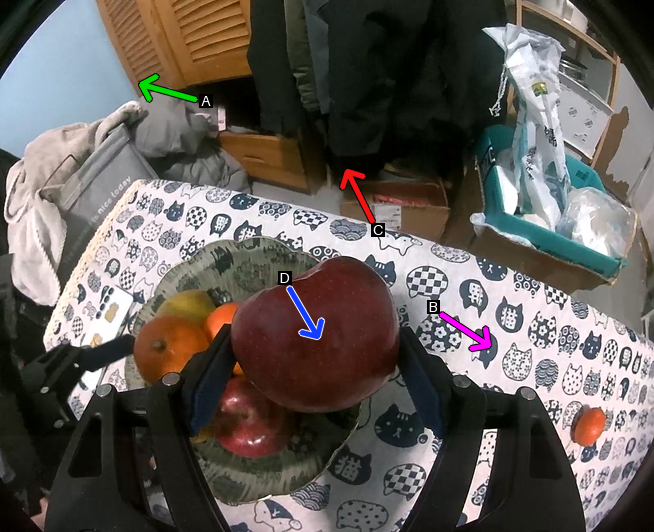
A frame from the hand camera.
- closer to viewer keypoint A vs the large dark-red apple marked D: the large dark-red apple marked D
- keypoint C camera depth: 0.683 m
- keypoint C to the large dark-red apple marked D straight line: 0.672 m
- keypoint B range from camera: 0.186 m
